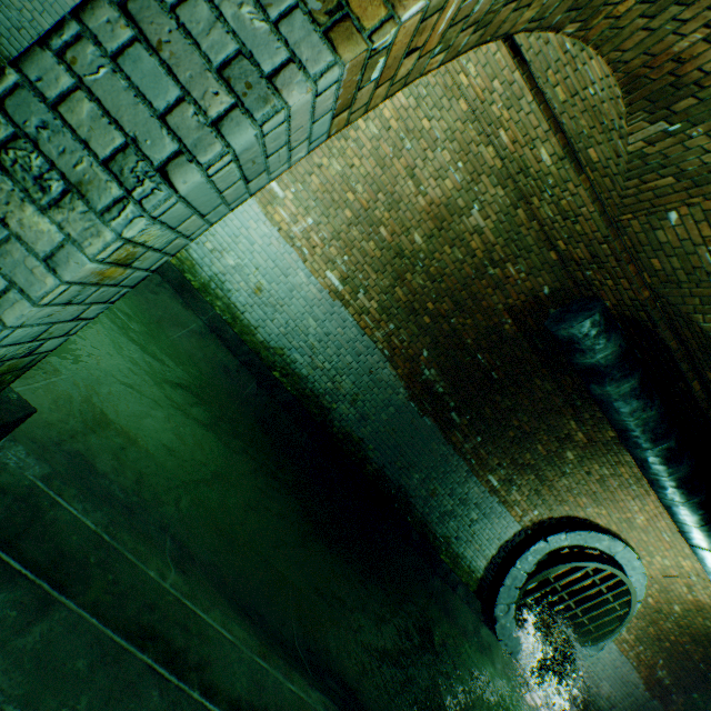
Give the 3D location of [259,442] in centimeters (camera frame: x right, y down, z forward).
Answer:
(-134, 121, 495)

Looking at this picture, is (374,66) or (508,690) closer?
(374,66)

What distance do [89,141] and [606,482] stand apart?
866 centimetres

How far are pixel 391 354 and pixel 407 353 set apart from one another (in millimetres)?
283

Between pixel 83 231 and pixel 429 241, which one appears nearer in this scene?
pixel 83 231

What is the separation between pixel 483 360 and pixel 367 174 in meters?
3.66

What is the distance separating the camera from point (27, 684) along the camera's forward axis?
1.03m

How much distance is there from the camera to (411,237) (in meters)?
5.67

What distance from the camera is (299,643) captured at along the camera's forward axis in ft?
8.55

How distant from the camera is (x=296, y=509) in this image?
4777 millimetres

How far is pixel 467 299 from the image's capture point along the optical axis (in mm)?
5902

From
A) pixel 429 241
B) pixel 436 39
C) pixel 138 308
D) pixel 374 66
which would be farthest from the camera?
pixel 429 241

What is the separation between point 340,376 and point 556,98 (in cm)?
455

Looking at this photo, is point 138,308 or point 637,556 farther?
point 637,556

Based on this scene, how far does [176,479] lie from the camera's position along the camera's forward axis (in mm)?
2869

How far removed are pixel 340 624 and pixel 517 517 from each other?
5.09 m

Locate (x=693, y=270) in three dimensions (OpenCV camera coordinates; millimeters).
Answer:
(3195, -803, 3357)

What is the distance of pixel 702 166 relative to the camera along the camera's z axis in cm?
266

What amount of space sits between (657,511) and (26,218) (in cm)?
935

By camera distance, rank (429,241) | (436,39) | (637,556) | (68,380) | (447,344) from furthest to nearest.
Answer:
(637,556), (447,344), (429,241), (68,380), (436,39)

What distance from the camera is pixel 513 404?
6605 millimetres

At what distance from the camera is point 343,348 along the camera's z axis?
6164 millimetres

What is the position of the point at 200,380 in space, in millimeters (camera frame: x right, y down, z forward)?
(-2064, 333, 4734)
